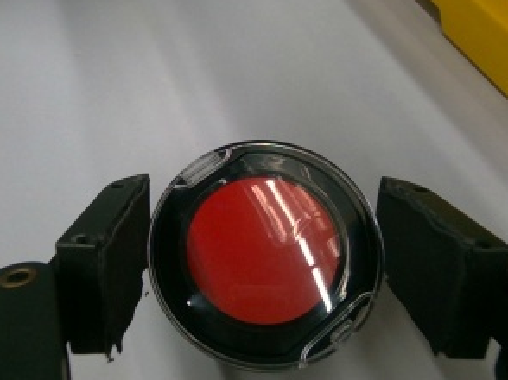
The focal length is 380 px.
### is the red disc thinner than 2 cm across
No.

